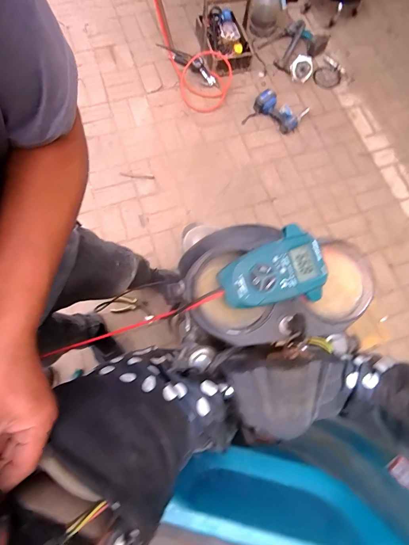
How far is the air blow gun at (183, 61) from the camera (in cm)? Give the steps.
Edges: (157, 43), (214, 85)
Physical size ≈ 37.9 cm
Size in pixels = √((214 - 157)² + (85 - 43)²) = 71 px
Focal length ≈ 310 px
Distance from the camera = focal length × physical size / size in pixels = 310 × 37.9 / 71 = 165.5 cm
